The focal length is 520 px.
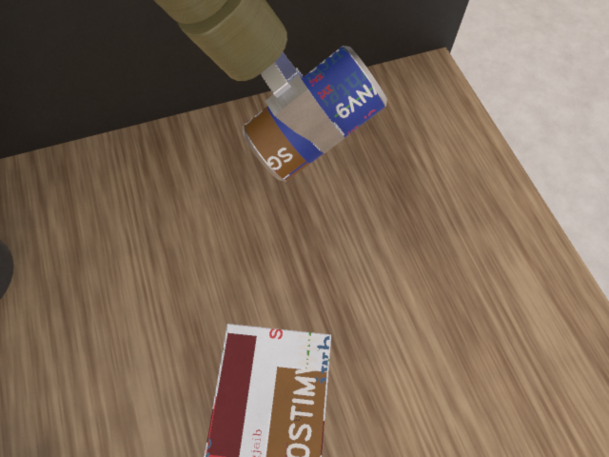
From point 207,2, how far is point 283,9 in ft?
1.00

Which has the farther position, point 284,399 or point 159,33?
point 159,33

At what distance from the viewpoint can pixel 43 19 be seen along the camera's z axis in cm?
49.4

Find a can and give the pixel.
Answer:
(337, 97)

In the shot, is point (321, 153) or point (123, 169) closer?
point (321, 153)

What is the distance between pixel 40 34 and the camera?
0.51 meters

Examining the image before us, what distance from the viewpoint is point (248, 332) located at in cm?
31.7

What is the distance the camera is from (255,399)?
299 mm

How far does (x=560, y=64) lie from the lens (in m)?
1.61

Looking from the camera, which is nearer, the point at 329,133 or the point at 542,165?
the point at 329,133

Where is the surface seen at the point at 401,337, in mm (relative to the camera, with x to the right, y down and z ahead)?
(101, 114, 539)

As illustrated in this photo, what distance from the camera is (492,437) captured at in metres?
0.50

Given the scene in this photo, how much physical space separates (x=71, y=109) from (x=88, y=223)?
0.13 metres

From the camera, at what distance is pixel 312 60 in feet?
2.18

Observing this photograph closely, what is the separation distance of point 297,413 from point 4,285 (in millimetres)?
400

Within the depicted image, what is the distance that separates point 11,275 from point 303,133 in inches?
14.68

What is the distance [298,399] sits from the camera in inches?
11.81

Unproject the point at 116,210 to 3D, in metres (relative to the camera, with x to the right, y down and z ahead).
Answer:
(-0.218, -0.020, 0.600)
